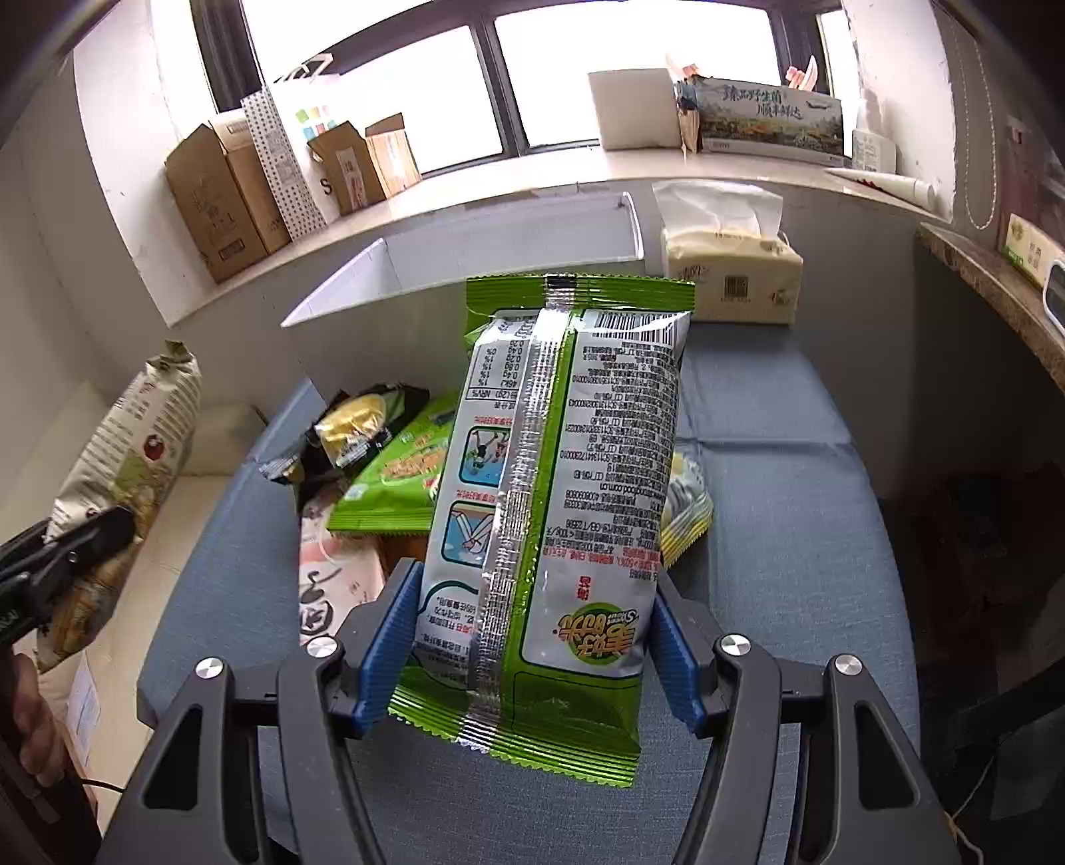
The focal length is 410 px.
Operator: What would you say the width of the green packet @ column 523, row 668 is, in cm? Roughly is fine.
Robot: About 6 cm, judging by the image.
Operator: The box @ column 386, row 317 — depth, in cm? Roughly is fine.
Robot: The depth is 27 cm.
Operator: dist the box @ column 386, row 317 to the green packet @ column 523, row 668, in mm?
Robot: Best guess: 251 mm.
